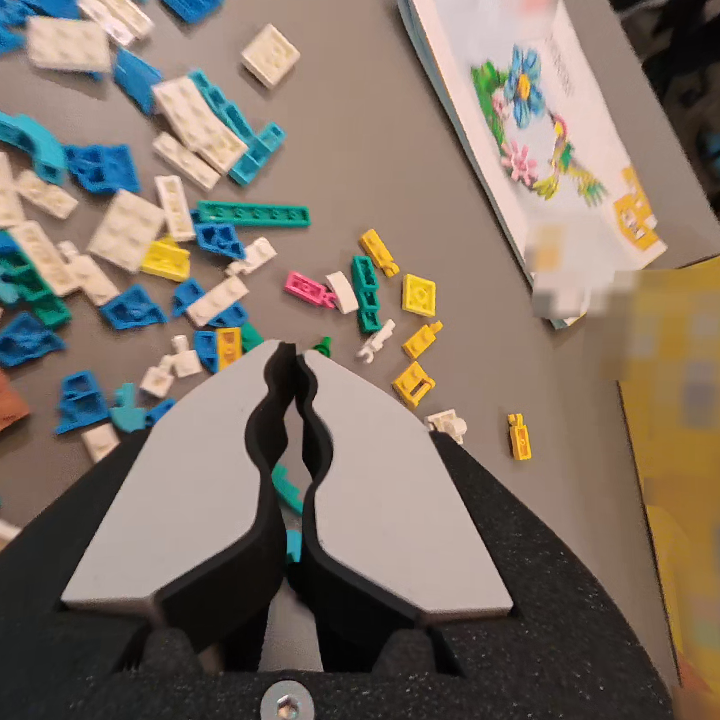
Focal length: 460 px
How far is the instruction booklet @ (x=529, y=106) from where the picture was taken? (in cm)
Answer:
Around 29.5 cm.
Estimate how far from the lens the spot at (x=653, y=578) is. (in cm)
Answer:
Close to 27.7 cm.
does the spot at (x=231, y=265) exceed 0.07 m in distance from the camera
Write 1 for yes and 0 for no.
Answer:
1
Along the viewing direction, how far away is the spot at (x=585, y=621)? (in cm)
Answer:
Close to 6.5 cm.
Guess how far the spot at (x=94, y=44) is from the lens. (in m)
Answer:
0.156 m.
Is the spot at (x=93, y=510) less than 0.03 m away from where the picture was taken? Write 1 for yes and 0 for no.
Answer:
0
